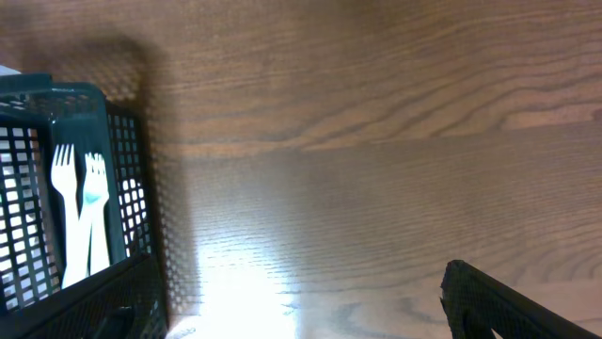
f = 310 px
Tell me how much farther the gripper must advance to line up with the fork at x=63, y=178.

Around 222 mm

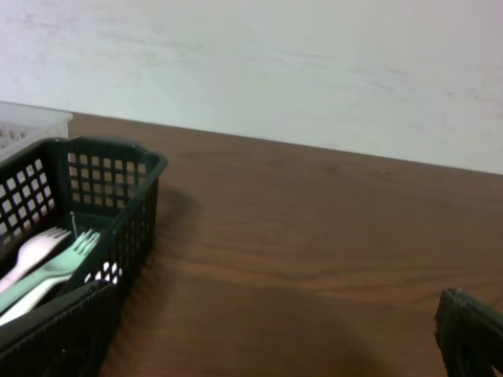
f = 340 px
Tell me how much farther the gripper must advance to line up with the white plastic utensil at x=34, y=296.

Around 131 mm

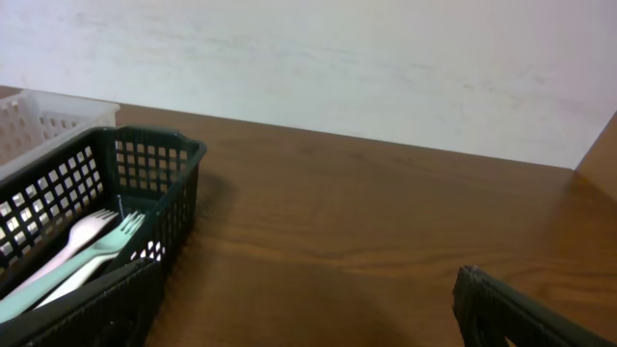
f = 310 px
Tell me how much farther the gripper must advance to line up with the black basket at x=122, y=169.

Around 251 mm

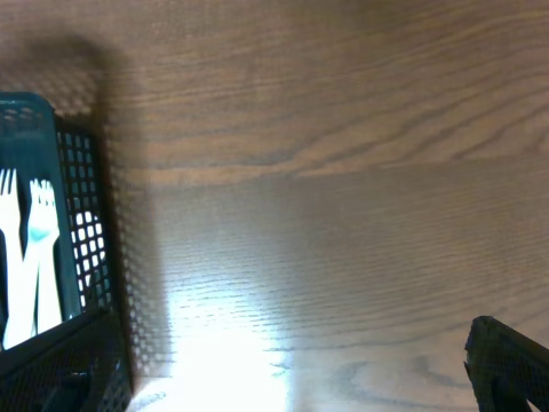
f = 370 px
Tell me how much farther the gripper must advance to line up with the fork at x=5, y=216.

Around 221 mm

